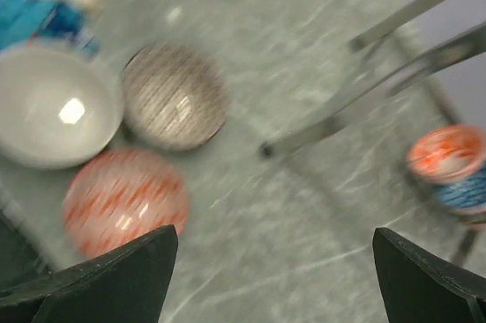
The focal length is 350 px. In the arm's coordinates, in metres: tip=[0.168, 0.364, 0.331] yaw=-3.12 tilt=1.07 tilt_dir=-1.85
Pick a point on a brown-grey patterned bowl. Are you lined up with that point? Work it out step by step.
Brown-grey patterned bowl: pixel (174, 90)
Where the gripper would land if lowered straight down: (161, 232)
Offset right in the image ≈ 0.004 m
Offset up in the image ≈ 0.176 m
Image right, in the arm's axes = (cos(yaw), sin(yaw)) = (cos(-3.12), sin(-3.12)) = (-1.000, -0.022)
Image up, in the arm's axes = (-sin(yaw), cos(yaw)) = (0.022, -1.000)
Move = offset right × image right + offset up × image up = 0.004 × (-1.000, -0.022) + 0.176 × (0.022, -1.000) = (0.000, -0.176) m
New position = tip + move = (0.168, 0.364) + (0.000, -0.176) = (0.168, 0.188) m
Distance to move = √(0.000² + (-0.176)²) = 0.176 m
Lined up (within 0.02 m)? 0.176 ≥ 0.02, so no
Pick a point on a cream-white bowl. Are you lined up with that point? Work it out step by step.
Cream-white bowl: pixel (60, 100)
Where the gripper would land if lowered straight down: (161, 232)
Offset right in the image ≈ -0.114 m
Offset up in the image ≈ 0.141 m
Image right, in the arm's axes = (cos(yaw), sin(yaw)) = (cos(-3.12), sin(-3.12)) = (-1.000, -0.022)
Image up, in the arm's axes = (-sin(yaw), cos(yaw)) = (0.022, -1.000)
Move = offset right × image right + offset up × image up = -0.114 × (-1.000, -0.022) + 0.141 × (0.022, -1.000) = (0.117, -0.138) m
New position = tip + move = (0.168, 0.364) + (0.117, -0.138) = (0.285, 0.226) m
Distance to move = √(0.117² + (-0.138)²) = 0.181 m
Lined up (within 0.02 m)? 0.181 ≥ 0.02, so no
